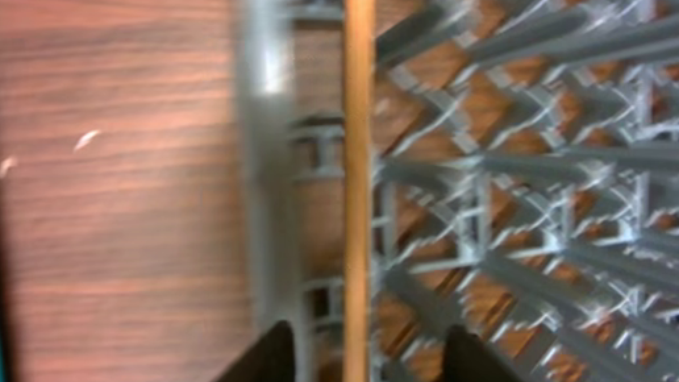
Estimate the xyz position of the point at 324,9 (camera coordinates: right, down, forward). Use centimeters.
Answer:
(-0.6, -8.1, 19.2)

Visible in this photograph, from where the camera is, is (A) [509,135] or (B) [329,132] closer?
(B) [329,132]

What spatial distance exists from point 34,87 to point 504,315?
25.1 centimetres

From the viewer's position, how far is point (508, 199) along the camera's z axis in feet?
0.741

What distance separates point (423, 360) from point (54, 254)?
190 mm

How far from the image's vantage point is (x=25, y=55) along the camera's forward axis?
188 millimetres

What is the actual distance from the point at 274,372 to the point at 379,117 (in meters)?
0.161

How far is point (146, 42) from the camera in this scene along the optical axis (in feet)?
0.644

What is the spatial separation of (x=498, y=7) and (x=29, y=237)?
0.251m

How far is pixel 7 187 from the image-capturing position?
19.2cm

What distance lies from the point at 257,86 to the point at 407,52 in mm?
76

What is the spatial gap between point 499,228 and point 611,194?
62mm

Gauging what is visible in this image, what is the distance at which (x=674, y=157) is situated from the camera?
15.6cm

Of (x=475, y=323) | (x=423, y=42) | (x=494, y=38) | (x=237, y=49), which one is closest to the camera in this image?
(x=423, y=42)

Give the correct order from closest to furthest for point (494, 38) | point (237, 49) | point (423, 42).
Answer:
point (423, 42) → point (494, 38) → point (237, 49)

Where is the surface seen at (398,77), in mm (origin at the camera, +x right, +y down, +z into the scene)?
(29, -55, 205)

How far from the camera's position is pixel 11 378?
0.660 feet

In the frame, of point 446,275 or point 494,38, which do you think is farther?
point 446,275

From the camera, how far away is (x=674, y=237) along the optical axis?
22.0 centimetres

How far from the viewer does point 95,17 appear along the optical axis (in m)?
0.191

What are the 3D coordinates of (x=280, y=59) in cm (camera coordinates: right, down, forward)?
(-2.7, -6.1, 20.1)

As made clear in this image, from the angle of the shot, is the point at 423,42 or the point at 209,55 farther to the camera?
the point at 209,55

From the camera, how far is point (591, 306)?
0.143 meters
